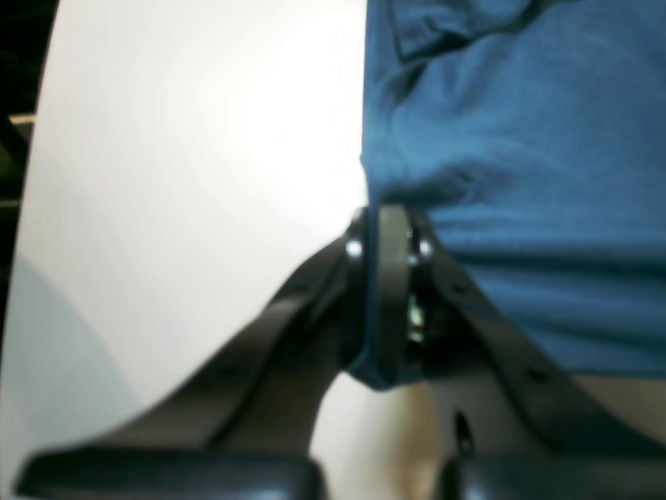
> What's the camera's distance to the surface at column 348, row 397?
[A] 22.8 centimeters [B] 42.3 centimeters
[A]
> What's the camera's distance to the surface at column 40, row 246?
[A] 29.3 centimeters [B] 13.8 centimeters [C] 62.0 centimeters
[A]
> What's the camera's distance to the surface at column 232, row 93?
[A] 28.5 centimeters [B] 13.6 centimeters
[A]
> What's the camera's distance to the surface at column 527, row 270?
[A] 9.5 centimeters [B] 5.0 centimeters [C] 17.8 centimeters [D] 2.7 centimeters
[C]
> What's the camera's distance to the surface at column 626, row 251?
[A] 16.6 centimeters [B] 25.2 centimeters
[A]
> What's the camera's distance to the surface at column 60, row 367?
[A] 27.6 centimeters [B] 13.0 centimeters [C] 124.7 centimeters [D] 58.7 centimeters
[A]
